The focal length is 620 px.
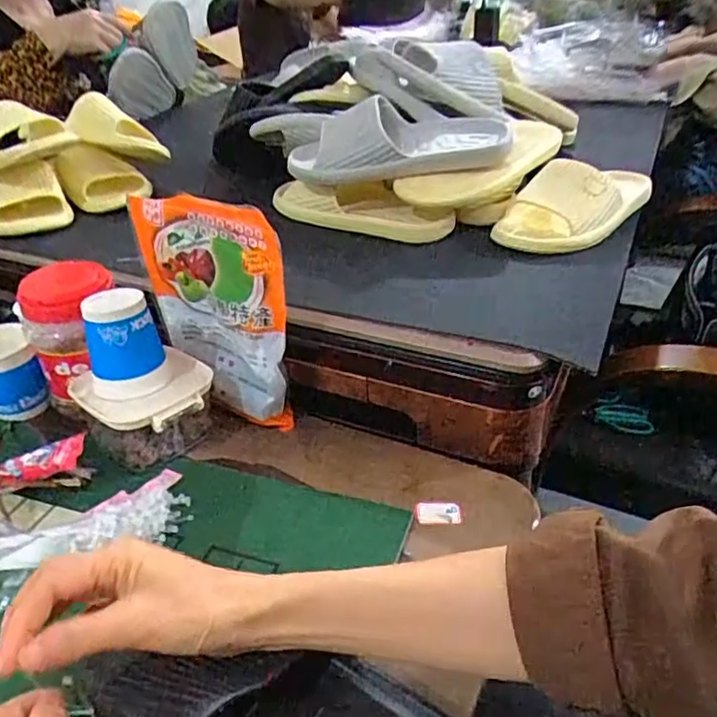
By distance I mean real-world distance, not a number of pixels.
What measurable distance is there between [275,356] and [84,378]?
0.574 feet

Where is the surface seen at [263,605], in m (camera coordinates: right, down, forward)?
(-0.052, 0.135, 0.338)

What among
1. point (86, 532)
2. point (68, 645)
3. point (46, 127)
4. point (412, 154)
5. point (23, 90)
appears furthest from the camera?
point (23, 90)

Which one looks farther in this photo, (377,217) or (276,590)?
(377,217)

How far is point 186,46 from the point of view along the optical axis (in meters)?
1.32

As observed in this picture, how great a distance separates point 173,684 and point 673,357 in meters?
0.68

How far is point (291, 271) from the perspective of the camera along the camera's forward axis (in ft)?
2.22

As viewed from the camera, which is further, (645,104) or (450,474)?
(645,104)

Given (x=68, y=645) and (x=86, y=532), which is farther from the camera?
(x=86, y=532)

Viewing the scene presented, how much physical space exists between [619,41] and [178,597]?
1.51 meters

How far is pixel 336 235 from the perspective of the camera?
0.71 metres

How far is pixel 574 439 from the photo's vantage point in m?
0.91

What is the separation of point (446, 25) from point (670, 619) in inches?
68.31

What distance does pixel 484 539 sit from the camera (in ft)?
1.63

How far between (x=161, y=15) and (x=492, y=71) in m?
0.66

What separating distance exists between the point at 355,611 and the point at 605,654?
12.7cm

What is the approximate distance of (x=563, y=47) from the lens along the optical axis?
140.6 cm

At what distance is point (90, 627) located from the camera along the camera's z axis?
318 mm

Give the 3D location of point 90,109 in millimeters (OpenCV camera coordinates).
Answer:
(-359, -335, 831)

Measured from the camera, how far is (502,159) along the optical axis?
70.5cm

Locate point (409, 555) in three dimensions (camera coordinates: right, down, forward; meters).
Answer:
(0.040, 0.154, 0.484)

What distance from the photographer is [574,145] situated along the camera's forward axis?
1007 millimetres

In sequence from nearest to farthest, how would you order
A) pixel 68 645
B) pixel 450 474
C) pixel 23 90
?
pixel 68 645 → pixel 450 474 → pixel 23 90
